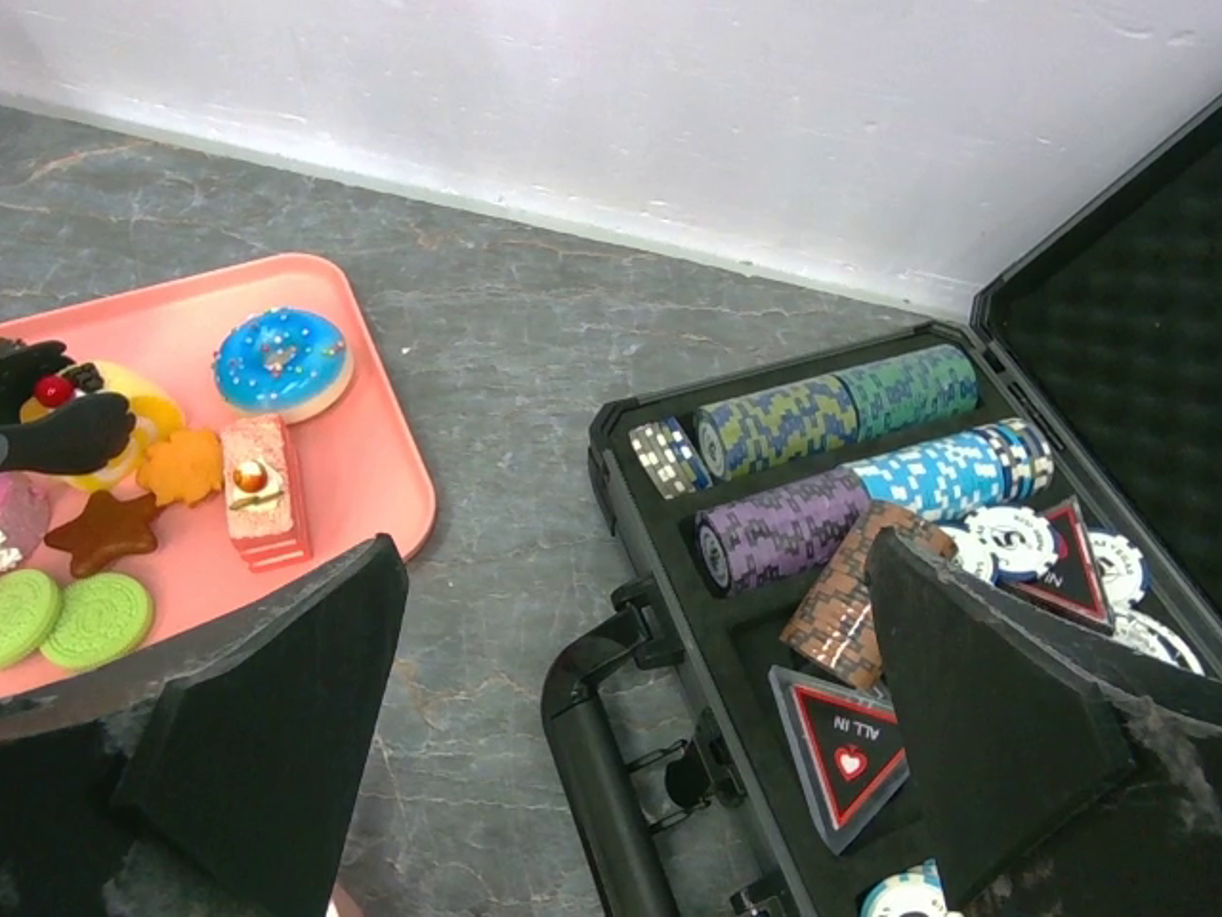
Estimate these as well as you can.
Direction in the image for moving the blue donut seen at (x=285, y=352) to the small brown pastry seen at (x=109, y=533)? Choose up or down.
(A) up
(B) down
(B) down

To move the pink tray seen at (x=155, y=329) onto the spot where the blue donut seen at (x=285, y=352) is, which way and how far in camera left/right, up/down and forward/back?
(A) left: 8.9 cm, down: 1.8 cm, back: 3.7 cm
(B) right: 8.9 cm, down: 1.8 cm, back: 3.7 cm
(B) right: 8.9 cm, down: 1.8 cm, back: 3.7 cm

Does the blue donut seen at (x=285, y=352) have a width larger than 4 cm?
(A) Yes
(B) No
(A) Yes

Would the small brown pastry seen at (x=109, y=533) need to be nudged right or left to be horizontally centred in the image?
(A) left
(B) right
(B) right

